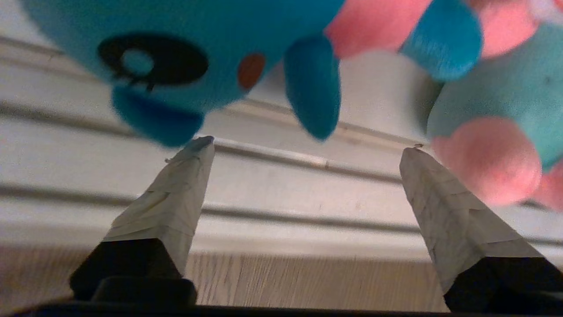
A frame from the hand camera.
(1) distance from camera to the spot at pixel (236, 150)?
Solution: 22.0 centimeters
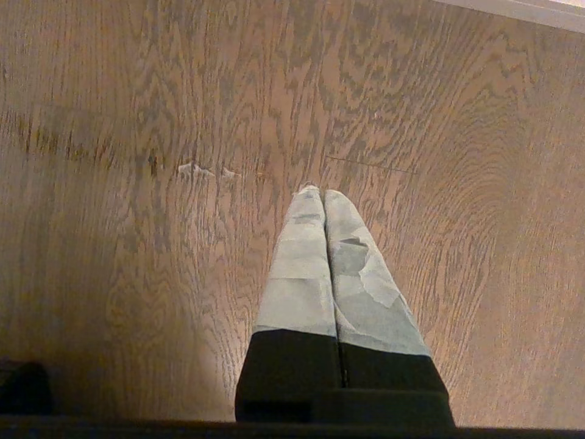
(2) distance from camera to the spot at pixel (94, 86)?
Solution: 52.1 centimeters
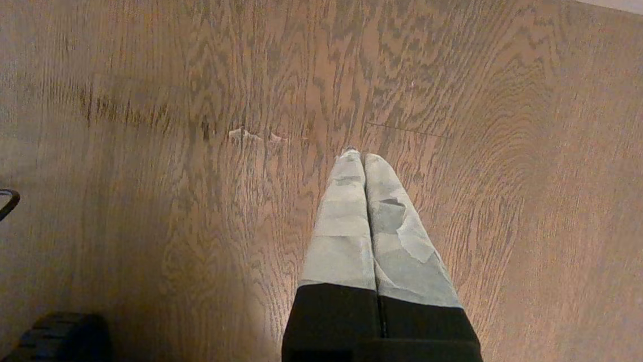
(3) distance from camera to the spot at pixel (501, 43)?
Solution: 53.9 centimeters
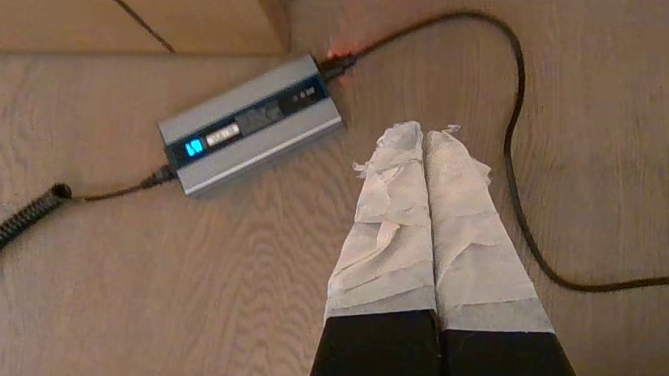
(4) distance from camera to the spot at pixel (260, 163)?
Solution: 69.1 centimeters
